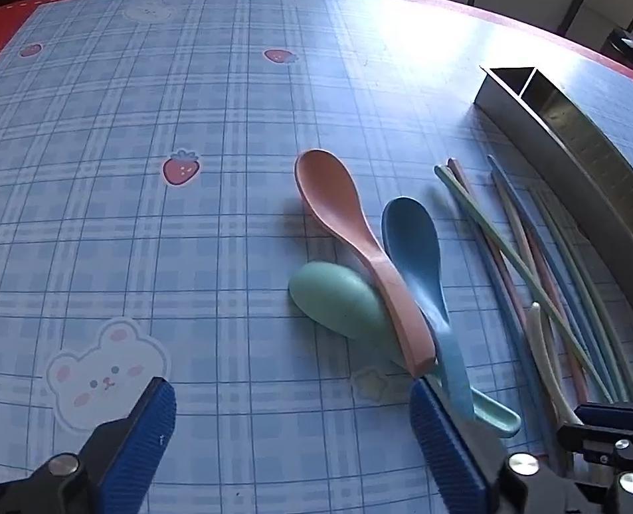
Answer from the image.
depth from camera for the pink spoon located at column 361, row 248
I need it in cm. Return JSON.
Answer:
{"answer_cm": 23.8}
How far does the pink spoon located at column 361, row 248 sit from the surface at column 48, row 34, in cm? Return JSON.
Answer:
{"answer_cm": 42.3}
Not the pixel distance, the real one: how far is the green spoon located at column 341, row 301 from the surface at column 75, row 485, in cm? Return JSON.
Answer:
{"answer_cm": 17.3}
